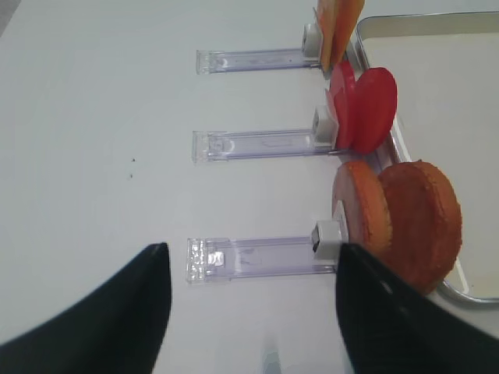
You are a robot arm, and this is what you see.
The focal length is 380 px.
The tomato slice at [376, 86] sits 27.9 centimetres from the gripper's fingertips.
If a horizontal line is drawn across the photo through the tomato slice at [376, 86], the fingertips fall below it.
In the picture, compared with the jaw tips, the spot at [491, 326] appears lower.
